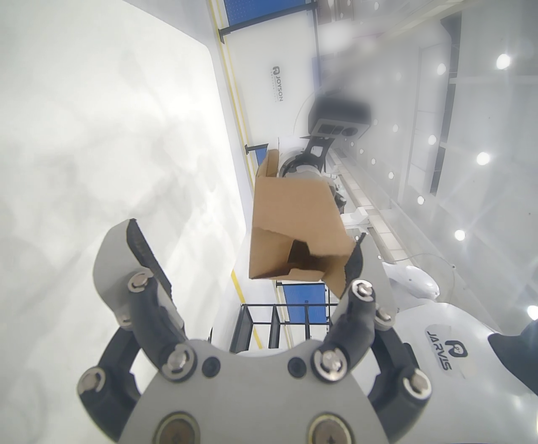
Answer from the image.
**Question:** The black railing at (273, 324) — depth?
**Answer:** approximately 2.06 m

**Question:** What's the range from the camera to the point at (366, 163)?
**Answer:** approximately 6.52 m

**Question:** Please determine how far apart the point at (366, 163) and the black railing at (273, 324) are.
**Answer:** approximately 6.39 m

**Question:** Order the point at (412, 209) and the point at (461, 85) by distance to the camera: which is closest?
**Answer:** the point at (461, 85)

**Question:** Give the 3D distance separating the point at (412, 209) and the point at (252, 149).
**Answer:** approximately 4.47 m

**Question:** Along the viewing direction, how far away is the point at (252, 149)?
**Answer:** approximately 2.98 m

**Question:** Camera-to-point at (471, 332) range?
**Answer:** approximately 0.34 m

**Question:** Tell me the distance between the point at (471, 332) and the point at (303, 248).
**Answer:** approximately 0.41 m

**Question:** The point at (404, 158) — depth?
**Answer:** approximately 4.82 m

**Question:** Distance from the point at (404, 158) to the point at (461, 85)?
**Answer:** approximately 1.85 m

